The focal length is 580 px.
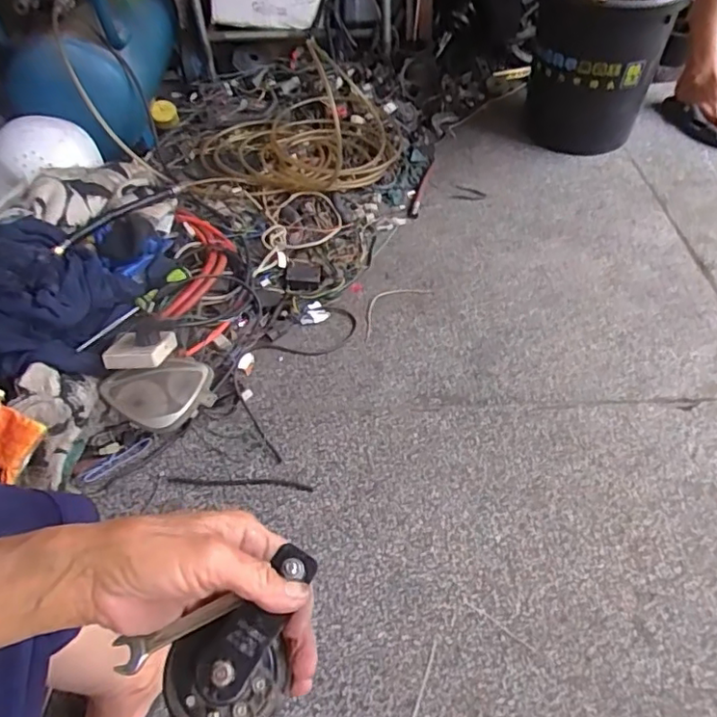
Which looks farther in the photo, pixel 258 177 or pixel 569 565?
pixel 258 177

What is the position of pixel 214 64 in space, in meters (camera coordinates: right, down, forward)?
(-0.429, -0.877, 1.733)

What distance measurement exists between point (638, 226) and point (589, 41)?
17.64 inches

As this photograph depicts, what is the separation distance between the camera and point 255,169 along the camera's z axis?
1366mm

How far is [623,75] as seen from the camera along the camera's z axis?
1.287 m

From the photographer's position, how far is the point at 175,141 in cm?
150.0

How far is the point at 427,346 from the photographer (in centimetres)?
105.0

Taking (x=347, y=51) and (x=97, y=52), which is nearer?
(x=97, y=52)

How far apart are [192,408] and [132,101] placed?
86.6 cm

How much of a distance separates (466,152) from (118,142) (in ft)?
2.692

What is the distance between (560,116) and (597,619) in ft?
3.722

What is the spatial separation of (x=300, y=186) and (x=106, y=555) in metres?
1.110

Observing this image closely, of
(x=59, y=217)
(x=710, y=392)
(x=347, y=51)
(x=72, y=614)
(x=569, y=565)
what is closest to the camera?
(x=72, y=614)

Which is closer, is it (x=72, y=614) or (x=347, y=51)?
(x=72, y=614)

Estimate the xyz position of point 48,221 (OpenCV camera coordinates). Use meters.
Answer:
(-0.571, -0.253, 1.071)

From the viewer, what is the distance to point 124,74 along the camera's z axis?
1.346 metres

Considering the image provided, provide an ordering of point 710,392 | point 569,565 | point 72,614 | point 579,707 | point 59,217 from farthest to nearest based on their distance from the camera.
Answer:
point 59,217, point 710,392, point 569,565, point 579,707, point 72,614

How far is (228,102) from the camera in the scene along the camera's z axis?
1609 millimetres

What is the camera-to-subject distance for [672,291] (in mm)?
1125

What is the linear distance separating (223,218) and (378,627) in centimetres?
85.1

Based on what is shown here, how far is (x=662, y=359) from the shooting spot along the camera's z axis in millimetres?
1019

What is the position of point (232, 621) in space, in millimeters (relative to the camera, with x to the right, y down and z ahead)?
(-70, 146, 324)

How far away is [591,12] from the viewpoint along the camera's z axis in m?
1.283
